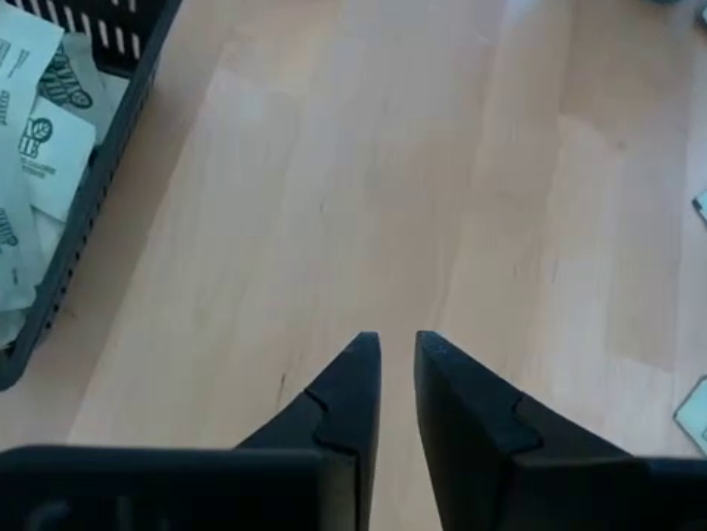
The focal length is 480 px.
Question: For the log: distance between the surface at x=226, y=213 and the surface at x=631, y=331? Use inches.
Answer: 8.8 in

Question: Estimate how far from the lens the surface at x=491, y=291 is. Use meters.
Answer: 0.243 m

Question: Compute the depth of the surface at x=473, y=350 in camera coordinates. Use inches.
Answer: 9.2 in

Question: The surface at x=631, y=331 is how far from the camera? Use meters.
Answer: 0.263 m

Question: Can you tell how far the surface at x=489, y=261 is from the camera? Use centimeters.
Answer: 24.7 cm

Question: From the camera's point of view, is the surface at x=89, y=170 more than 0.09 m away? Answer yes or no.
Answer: Yes

